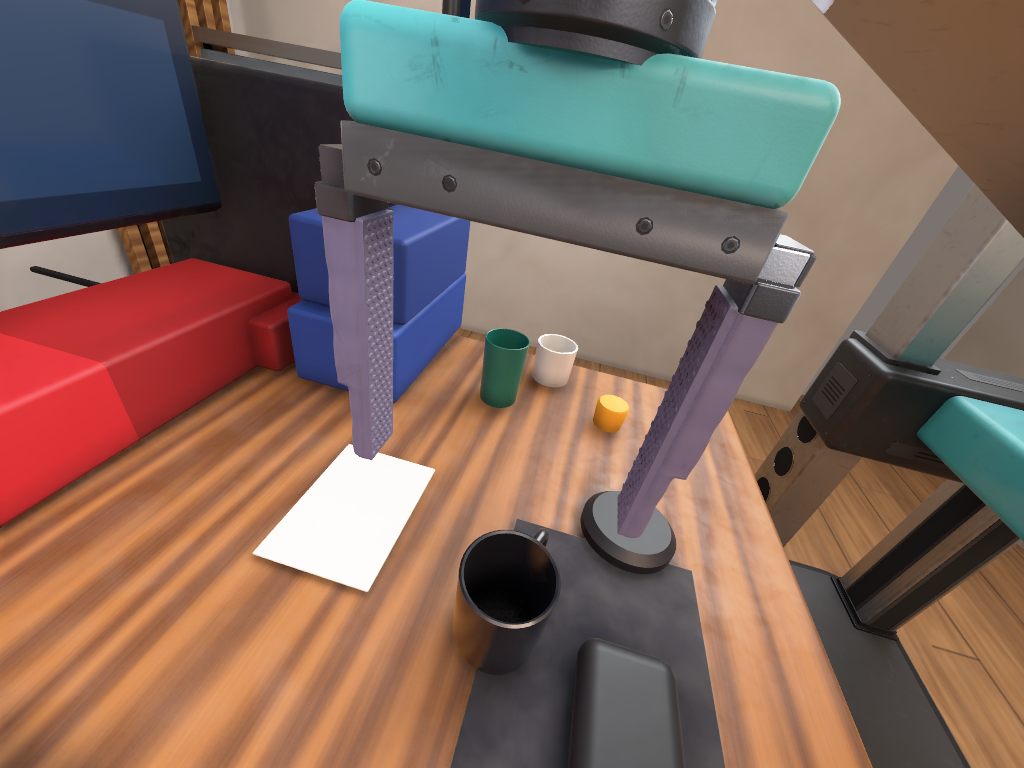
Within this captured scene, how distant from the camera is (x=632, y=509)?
185 millimetres

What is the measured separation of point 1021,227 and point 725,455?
1.659ft

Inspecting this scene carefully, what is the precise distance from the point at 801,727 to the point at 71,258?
2391mm

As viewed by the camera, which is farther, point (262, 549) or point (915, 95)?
point (262, 549)

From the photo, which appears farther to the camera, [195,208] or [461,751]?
[195,208]

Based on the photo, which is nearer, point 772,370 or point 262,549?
point 262,549

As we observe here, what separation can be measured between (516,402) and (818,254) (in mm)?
2023

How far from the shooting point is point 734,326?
0.13 metres

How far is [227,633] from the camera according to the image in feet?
1.18

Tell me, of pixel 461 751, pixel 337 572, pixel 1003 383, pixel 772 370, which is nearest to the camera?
pixel 461 751

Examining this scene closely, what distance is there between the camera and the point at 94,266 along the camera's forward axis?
1.60m

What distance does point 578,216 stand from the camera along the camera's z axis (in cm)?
11.6

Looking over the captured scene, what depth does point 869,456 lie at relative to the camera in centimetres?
71.6

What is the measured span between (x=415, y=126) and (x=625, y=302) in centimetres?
228.6

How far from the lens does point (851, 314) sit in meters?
2.04

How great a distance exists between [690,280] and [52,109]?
2.24 metres

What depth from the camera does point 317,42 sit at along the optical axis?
76.95 inches

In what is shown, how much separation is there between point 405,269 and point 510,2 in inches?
19.82

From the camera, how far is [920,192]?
174.0cm

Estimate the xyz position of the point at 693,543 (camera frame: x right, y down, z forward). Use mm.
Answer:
(238, 209, 526)

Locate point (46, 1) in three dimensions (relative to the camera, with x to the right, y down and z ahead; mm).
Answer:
(-463, -381, 399)

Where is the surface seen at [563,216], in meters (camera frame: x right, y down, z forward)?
(0.015, -0.049, 0.117)

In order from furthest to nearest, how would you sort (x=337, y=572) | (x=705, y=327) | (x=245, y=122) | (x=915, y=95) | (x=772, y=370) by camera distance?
(x=772, y=370) > (x=245, y=122) > (x=337, y=572) > (x=915, y=95) > (x=705, y=327)
